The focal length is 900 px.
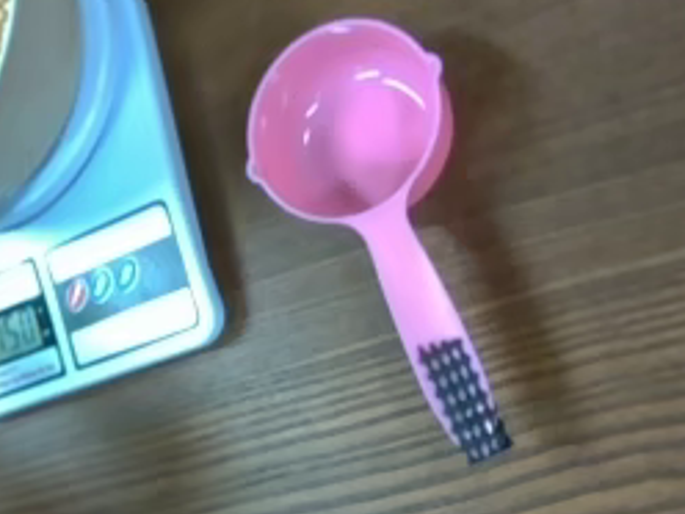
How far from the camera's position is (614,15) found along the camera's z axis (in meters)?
0.328

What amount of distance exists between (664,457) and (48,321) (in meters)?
0.253

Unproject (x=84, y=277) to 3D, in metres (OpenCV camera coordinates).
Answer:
(-0.112, 0.009, 0.380)

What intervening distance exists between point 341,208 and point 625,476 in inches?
5.32

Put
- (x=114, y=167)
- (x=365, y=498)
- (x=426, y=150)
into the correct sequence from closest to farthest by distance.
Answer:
(x=426, y=150) < (x=365, y=498) < (x=114, y=167)

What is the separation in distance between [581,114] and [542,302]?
0.067 meters

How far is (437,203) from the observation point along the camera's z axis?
0.344 metres

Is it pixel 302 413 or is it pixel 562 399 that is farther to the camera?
pixel 302 413

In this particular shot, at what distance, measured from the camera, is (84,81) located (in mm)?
368

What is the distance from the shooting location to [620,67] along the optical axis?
0.325 meters

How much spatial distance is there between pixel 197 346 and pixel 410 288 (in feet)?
0.329

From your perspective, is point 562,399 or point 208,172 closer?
point 562,399

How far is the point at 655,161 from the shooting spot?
0.316 m

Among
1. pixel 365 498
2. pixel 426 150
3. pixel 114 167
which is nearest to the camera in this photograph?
pixel 426 150

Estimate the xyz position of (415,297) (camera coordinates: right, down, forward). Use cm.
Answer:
(2.4, 1.4, 31.0)

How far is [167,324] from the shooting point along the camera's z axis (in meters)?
0.364

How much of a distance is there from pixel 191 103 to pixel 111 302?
94 millimetres

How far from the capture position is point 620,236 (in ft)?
1.041

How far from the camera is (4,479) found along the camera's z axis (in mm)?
409

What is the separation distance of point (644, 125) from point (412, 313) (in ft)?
0.330

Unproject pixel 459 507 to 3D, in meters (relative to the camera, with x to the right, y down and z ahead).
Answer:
(0.042, 0.091, 0.326)

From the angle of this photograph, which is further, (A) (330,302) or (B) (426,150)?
(A) (330,302)

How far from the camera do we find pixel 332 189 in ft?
1.131
